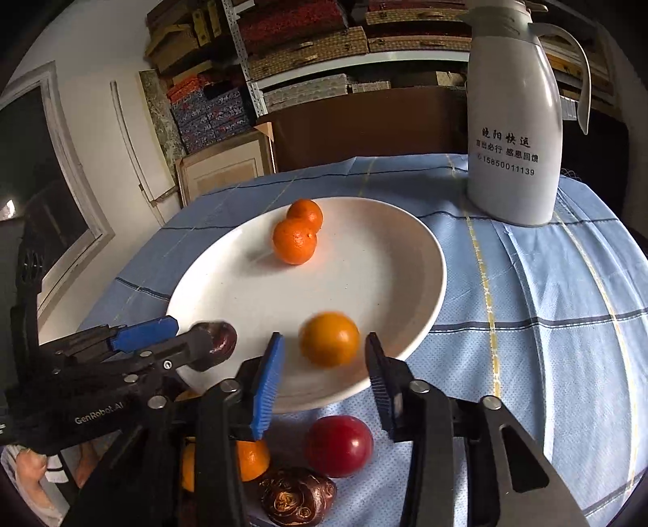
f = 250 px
Q: Plotting raw top-origin pixel (x, y) centers on a standard y-up chart, which point sits nearer the chart's top, the tangerine near <293, 236> or the red fruit near <338, 445>?
A: the red fruit
Q: To drag a selection box from the center of the red fruit near <338, 445> to the center of the tangerine near <293, 236> in top-origin pixel coordinates, would the y displacement be positive or negative?
A: negative
